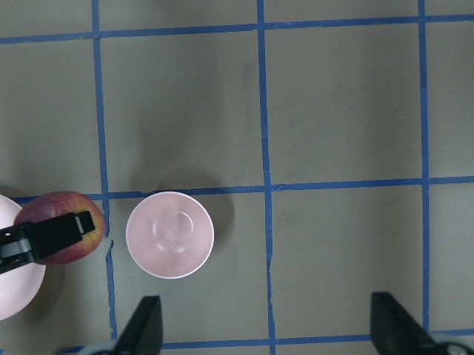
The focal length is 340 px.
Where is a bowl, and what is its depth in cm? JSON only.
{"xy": [170, 228], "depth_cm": 51.8}
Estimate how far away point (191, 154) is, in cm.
51.2
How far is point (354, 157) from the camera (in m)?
0.510
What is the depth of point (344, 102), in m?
0.506
